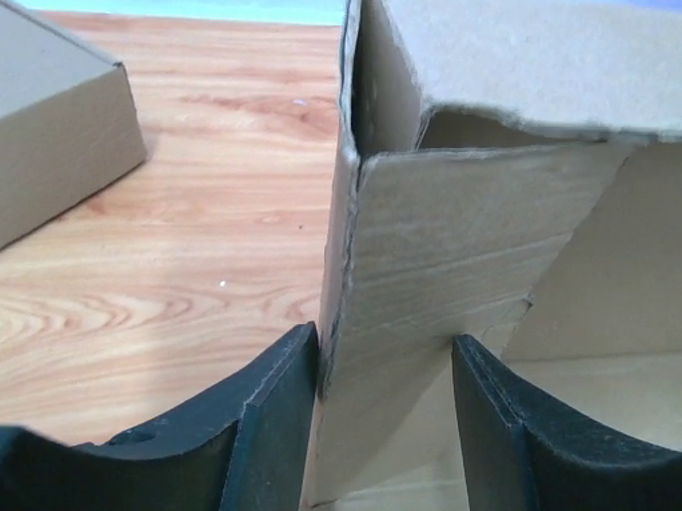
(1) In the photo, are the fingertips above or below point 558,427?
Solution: above
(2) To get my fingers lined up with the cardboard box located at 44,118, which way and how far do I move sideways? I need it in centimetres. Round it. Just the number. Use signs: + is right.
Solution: -17
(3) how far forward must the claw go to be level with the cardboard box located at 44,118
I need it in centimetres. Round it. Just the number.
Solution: 14
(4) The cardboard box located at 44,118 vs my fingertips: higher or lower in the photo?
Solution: higher
